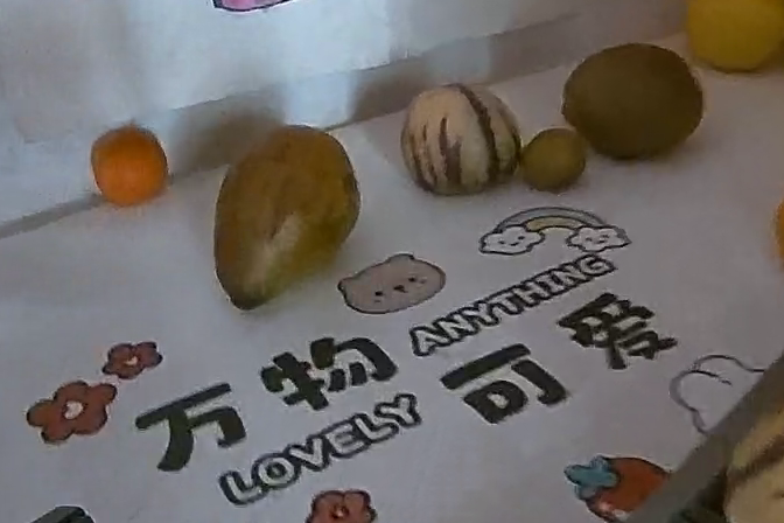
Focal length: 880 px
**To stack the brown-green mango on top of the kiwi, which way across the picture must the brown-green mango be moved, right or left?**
right

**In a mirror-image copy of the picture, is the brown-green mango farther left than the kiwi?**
no

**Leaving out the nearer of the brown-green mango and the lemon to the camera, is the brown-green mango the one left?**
no

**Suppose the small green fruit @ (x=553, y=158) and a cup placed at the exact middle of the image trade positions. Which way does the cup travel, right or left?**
right

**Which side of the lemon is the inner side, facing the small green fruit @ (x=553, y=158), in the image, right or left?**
left

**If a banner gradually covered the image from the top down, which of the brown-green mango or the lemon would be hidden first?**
the lemon

